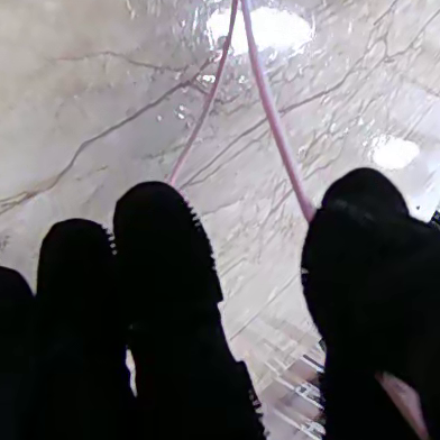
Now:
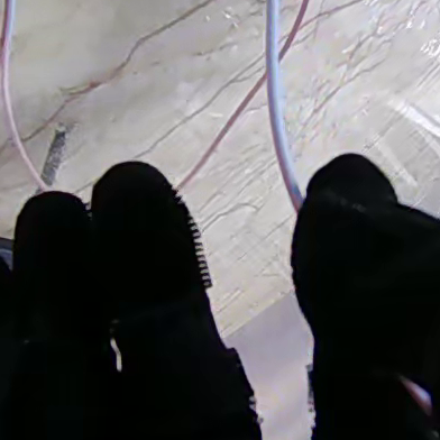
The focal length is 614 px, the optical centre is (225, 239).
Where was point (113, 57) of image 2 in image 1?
[54, 163]
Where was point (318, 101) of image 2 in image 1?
[275, 201]
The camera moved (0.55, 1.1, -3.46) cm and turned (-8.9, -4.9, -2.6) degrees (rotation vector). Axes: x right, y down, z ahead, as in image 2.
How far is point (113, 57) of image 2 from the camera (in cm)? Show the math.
Same point in image 1: (54, 163)
Lens distortion: small
With the camera's turn undone = (54, 163) rotated by (8.9, 4.9, 2.6) degrees = (111, 59)
Parallax in x = 111 - 113 = -2 px, too small to triangulate
Depth by eye ≈ 25.9 cm
